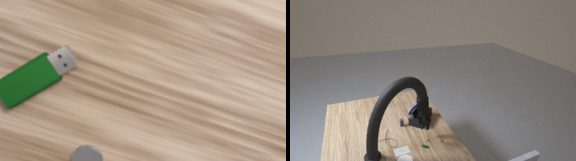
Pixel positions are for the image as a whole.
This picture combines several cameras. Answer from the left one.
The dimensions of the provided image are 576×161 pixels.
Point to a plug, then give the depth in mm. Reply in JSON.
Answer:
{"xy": [35, 76], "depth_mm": 202}

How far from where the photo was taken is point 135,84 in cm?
20.7

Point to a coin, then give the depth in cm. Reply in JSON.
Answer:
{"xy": [87, 159], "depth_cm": 21.8}

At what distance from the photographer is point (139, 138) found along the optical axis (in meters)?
0.215

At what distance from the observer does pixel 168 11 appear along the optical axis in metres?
0.197

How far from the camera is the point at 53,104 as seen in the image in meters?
0.213

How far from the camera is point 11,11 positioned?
0.202m
